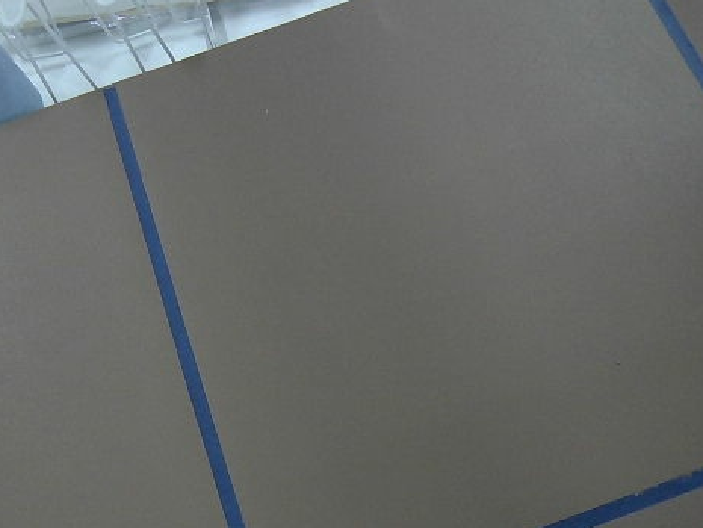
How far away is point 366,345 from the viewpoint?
1.504ft

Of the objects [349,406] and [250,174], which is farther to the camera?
[250,174]

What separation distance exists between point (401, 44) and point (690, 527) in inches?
14.80

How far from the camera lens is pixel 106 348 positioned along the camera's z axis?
46.8 cm

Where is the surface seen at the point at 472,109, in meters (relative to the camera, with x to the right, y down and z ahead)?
(0.086, -0.109, 0.511)

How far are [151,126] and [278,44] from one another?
113 mm

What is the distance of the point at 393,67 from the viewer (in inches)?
20.70

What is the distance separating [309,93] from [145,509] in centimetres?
31.0

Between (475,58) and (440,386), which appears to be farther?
(475,58)

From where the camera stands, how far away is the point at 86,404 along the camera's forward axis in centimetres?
45.6

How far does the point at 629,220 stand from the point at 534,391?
133 mm

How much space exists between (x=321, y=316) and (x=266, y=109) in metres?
0.163

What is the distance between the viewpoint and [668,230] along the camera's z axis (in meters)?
0.472

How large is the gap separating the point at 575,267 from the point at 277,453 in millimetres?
228

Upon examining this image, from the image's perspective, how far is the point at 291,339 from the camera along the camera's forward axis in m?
0.463

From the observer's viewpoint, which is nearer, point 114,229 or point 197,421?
point 197,421

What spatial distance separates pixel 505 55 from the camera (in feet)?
1.716

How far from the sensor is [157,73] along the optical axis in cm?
53.6

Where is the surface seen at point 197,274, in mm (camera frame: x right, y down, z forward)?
(-106, 7, 482)

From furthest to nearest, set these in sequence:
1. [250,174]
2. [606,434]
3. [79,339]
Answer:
[250,174]
[79,339]
[606,434]

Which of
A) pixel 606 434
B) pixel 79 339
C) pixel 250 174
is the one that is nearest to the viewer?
pixel 606 434

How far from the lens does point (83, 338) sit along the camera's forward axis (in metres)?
0.471

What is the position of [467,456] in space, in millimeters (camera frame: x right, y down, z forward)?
(72, 119, 431)
